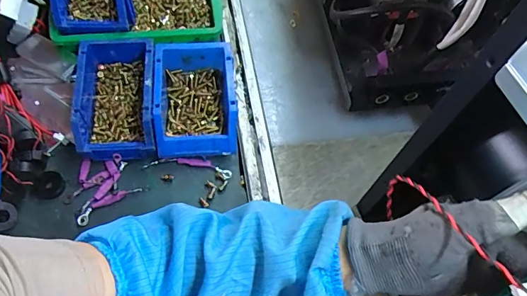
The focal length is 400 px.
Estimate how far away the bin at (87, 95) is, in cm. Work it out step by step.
Edges: (111, 41), (111, 159)
Real size ≈ 16.5 cm
Apparent size = 159 - 41 = 118 px
Depth = focal length × real size / apparent size = 400 × 16.5 / 118 = 55.9 cm
